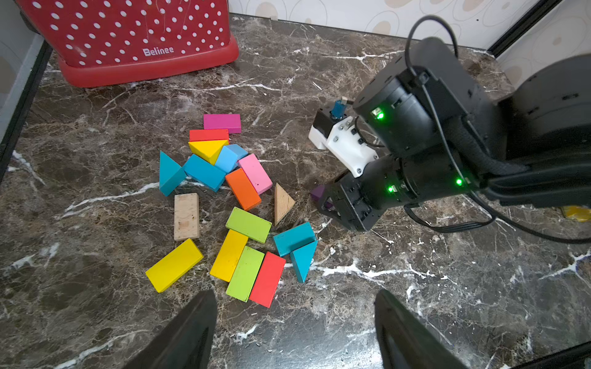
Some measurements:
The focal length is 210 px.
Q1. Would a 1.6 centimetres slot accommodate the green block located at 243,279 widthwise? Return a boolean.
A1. False

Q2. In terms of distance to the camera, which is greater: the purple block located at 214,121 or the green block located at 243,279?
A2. The purple block.

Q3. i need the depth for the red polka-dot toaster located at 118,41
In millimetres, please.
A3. Around 298 millimetres.

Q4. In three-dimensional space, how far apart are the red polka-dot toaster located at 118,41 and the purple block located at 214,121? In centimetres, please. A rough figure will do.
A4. Around 16 centimetres.

